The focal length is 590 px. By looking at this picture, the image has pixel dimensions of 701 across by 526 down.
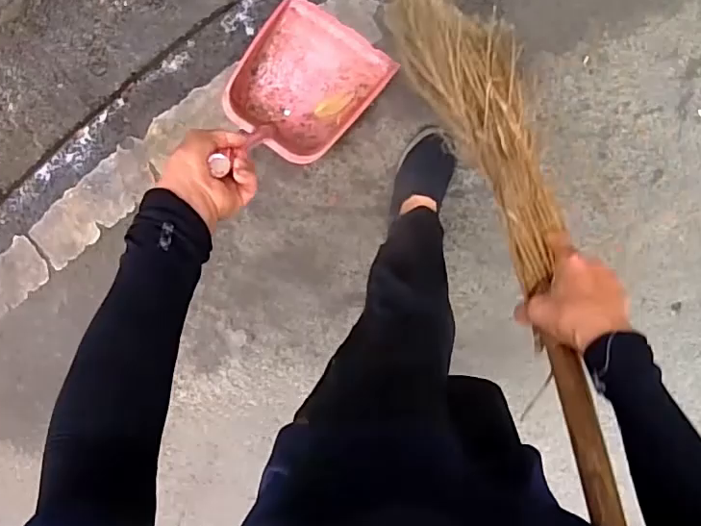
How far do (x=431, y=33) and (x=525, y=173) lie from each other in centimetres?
39.9

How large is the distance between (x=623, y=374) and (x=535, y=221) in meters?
0.23

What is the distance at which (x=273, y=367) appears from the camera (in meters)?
1.38

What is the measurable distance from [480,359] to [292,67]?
0.76 m

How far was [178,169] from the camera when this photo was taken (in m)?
0.48

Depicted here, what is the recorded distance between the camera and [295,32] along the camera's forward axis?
1.11 m

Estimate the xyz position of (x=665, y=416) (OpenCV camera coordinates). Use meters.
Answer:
(0.244, 0.116, 0.401)

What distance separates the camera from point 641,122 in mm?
1111

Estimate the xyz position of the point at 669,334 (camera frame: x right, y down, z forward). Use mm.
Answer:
(770, 159, 1275)

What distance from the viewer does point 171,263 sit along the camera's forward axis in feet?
1.43

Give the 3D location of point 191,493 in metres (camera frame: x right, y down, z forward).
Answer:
(-0.479, 0.660, 1.590)

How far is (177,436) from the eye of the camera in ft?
4.96

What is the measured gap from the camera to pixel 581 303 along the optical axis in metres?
0.47

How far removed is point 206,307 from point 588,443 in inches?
41.85

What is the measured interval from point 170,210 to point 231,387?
41.10 inches

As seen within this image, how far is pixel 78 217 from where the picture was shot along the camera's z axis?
131.7cm

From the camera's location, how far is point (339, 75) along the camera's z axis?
112.5cm
